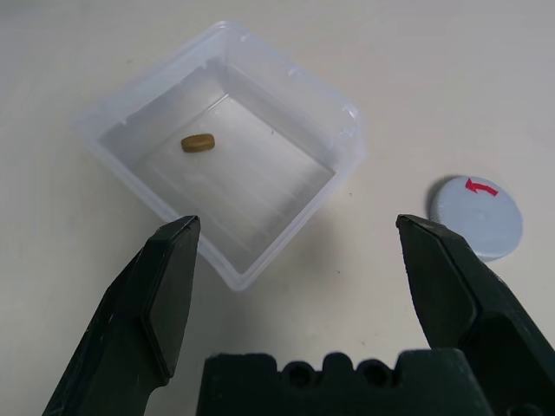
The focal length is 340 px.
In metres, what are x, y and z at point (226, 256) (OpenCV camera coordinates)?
(-0.024, 0.026, 0.179)

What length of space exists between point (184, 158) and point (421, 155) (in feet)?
0.48

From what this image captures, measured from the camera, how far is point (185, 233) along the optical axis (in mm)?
111

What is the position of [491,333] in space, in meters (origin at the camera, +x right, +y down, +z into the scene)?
(0.049, 0.028, 0.076)

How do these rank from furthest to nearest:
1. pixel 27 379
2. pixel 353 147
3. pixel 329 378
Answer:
pixel 353 147, pixel 27 379, pixel 329 378

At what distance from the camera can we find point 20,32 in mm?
249

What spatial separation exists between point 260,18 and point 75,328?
24.5cm

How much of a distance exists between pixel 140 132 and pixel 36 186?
66mm

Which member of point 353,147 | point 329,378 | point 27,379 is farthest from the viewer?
point 353,147

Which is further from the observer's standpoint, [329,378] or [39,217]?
[39,217]

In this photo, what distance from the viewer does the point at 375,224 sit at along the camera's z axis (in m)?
0.19

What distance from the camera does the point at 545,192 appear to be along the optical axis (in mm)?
206

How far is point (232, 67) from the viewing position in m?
0.22

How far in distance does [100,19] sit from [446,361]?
308 millimetres

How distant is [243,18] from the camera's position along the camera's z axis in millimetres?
265

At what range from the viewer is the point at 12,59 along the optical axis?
0.24 meters

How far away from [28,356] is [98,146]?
0.347 ft

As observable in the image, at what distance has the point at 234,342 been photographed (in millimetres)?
162

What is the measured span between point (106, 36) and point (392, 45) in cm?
21.5

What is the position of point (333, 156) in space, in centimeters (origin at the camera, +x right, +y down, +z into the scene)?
(3.7, -3.1, 20.8)

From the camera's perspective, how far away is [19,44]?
243 mm

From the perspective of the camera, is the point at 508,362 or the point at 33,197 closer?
the point at 508,362

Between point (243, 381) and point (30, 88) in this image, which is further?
point (30, 88)
